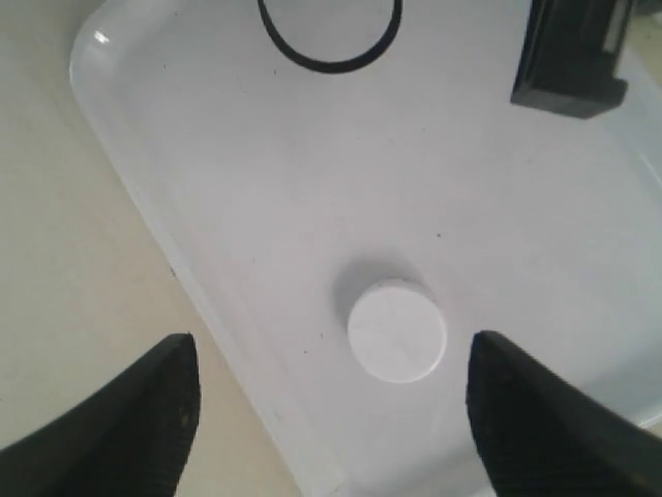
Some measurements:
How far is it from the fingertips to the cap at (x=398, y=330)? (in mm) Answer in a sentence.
The cap at (x=398, y=330) is located 100 millimetres from the end effector's fingertips.
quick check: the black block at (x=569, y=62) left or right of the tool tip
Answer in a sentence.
Relative to my fingers, the black block at (x=569, y=62) is on my right.
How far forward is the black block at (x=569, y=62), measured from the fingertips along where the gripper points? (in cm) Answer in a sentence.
Projected onto the approach axis, the distance from the fingertips to the black block at (x=569, y=62) comes to 1.3 centimetres.
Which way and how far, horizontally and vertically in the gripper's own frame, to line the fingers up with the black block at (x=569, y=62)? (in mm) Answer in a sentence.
To center the black block at (x=569, y=62) on the tool axis, the gripper moves 49 millimetres right and 68 millimetres up.
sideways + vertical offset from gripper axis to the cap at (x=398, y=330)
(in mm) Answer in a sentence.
To line the gripper up with the cap at (x=398, y=330) in its own frame, it should move 29 millimetres right and 43 millimetres down.
